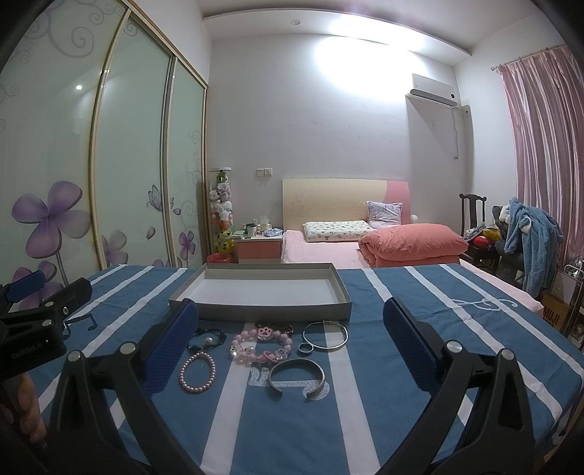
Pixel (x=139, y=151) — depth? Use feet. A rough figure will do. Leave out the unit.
4
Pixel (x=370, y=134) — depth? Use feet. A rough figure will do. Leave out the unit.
7
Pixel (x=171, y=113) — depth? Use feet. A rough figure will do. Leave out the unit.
5
